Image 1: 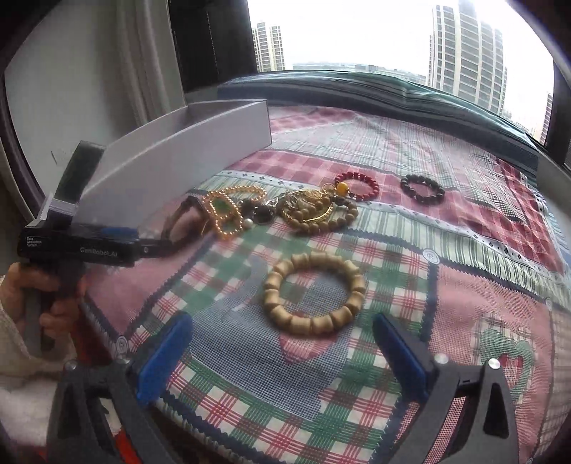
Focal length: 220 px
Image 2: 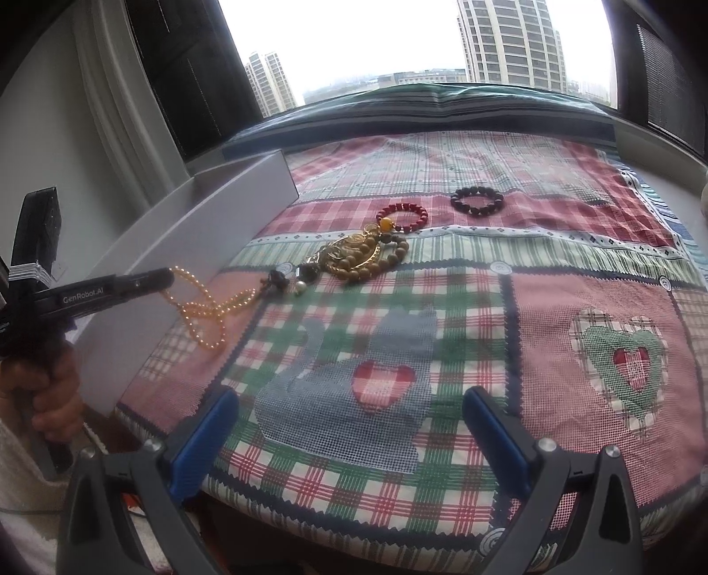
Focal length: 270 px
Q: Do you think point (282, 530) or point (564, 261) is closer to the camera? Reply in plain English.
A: Point (282, 530), I think.
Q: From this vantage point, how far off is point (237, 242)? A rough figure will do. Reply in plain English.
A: I'd estimate 38cm.
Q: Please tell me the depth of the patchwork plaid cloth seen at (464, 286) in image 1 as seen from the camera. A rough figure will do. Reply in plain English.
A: About 17cm.
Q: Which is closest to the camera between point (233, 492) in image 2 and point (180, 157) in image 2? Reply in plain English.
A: The closer one is point (233, 492) in image 2.
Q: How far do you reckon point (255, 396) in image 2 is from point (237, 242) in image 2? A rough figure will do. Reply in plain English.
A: 26cm or so.
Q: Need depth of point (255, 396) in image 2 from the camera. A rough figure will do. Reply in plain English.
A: Somewhere near 21cm.
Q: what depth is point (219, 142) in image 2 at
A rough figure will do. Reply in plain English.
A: Roughly 80cm.
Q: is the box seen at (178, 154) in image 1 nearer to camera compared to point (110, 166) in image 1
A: Yes.
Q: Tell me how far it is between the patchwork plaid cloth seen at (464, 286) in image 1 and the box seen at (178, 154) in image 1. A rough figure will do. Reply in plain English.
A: Straight line: 41cm.
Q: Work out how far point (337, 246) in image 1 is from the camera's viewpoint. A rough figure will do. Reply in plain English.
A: It's 23cm away.
